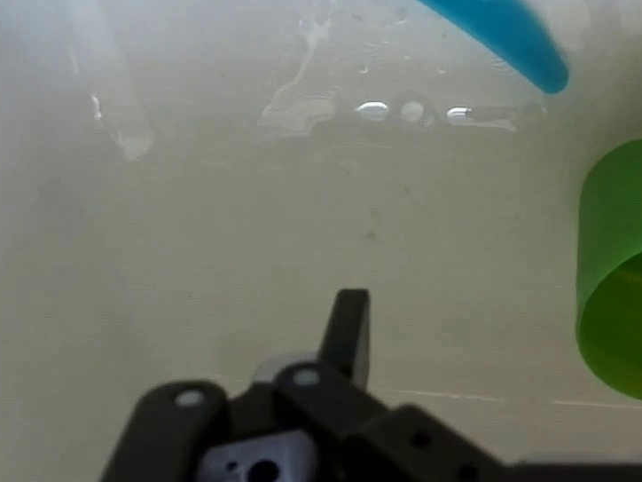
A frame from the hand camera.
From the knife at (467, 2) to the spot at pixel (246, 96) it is 10 cm.
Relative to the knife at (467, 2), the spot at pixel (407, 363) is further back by 12 cm.
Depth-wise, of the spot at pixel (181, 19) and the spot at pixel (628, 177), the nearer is the spot at pixel (628, 177).
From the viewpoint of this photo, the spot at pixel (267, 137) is 29 cm away.
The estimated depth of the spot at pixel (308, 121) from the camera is 28 cm.
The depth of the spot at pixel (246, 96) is 28 cm.
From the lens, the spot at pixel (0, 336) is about 28 cm away.
